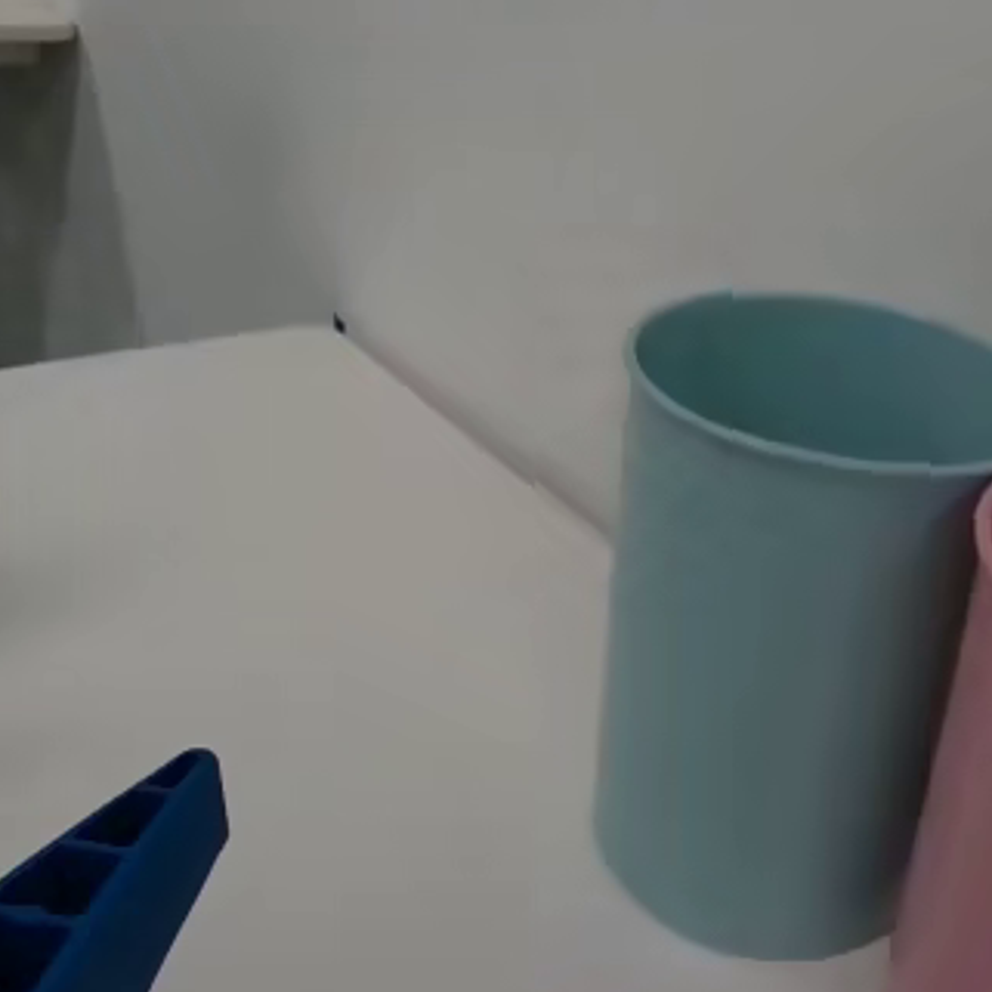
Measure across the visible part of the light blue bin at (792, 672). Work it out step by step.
Actual size: about 26.6 cm
Edges: (659, 918), (876, 307)
Apparent size = sqrt((876 - 659)^2 + (918 - 307)^2) = 648 px
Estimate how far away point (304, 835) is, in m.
0.51
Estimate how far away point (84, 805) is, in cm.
50.5
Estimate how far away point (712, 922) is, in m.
0.47
